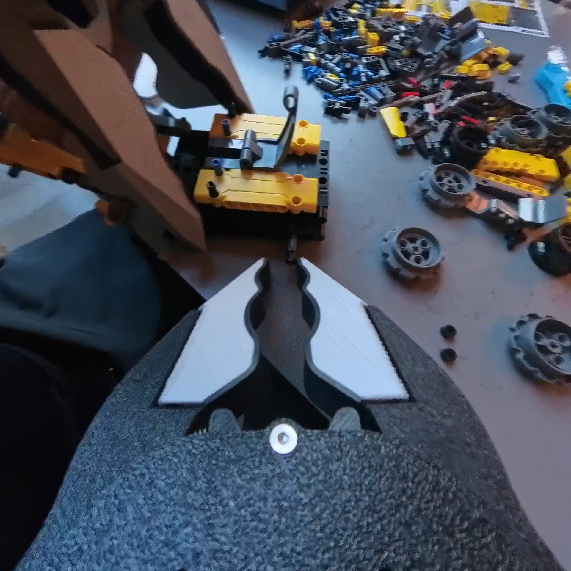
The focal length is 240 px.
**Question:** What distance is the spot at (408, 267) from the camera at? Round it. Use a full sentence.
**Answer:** The spot at (408, 267) sits 15 centimetres from the camera.

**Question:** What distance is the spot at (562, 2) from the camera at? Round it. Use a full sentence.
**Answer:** The spot at (562, 2) sits 31 centimetres from the camera.

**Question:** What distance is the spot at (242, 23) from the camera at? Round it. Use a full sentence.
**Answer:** The spot at (242, 23) sits 27 centimetres from the camera.

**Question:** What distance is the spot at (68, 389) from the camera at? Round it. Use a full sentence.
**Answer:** The spot at (68, 389) sits 18 centimetres from the camera.

